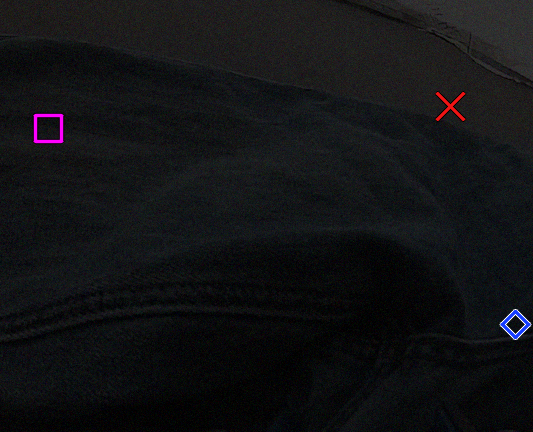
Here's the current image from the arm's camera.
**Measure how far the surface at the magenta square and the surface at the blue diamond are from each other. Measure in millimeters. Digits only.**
242

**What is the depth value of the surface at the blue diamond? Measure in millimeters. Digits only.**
224

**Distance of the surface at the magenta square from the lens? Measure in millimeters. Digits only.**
228

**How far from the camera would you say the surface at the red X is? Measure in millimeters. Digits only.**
436

